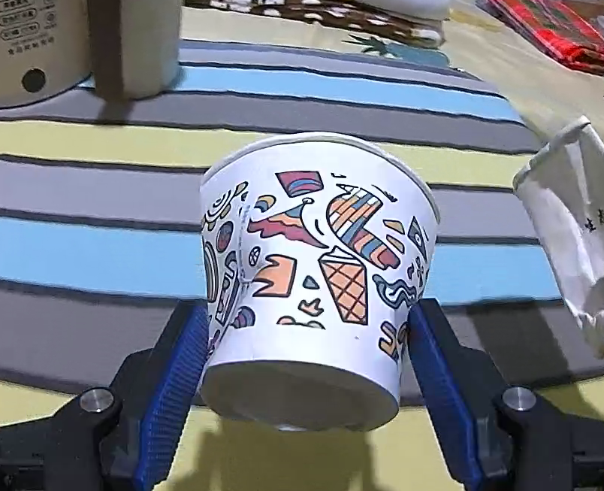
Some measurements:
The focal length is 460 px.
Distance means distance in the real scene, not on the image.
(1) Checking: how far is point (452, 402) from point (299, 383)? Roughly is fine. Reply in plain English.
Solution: I'd say 4 cm.
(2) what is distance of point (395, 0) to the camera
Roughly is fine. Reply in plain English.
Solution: 66 cm or so.
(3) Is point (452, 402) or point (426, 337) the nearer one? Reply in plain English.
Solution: Pretty sure it's point (452, 402).
